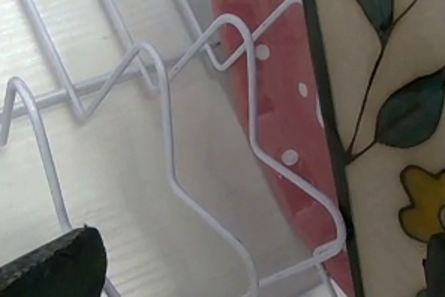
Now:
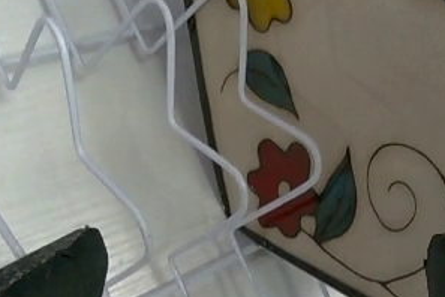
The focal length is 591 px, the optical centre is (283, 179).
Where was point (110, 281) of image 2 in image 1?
out of view
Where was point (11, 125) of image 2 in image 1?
[12, 180]
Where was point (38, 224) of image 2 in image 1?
hidden
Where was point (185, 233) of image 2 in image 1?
[204, 294]
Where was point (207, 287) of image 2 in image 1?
out of view
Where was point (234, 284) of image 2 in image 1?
out of view
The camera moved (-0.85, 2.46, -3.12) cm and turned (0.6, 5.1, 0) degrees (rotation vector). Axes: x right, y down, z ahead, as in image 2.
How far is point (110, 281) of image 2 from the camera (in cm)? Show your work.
Match in image 1: out of view, so can't triangulate
Estimated depth ≈ 24.1 cm
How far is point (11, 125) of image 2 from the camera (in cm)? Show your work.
Match in image 1: (12, 180)
Lens distortion: small
With the camera's turn undone = (12, 180) rotated by (-0.6, -5.1, 0) degrees = (-55, 186)
Shift in x = -55 − 11 = -66 px
Pixels from centre = -55 − 283 = -338 px
Depth = (focal length × move right − pixels from centre × move ahead) ÷ shift = (591 × (-0.85) − (-338) × (-3.12)) ÷ (-66) = (-502.35 − 1054.56) ÷ (-66) = -1556.91 ÷ (-66) = 23.6 cm
